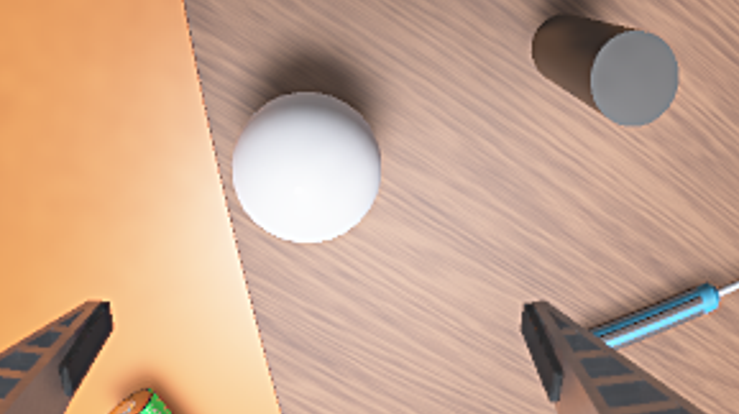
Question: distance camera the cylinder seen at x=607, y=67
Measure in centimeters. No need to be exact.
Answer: That's 19 centimeters.

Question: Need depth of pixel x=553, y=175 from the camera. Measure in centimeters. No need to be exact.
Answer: Approximately 28 centimeters.

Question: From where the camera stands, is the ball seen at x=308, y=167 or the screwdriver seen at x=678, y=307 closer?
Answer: The ball.

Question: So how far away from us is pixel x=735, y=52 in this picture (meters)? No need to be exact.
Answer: The depth is 0.26 meters.

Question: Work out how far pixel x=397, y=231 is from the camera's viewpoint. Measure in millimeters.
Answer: Somewhere near 293 millimeters.

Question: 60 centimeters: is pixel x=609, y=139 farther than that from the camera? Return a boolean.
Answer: False

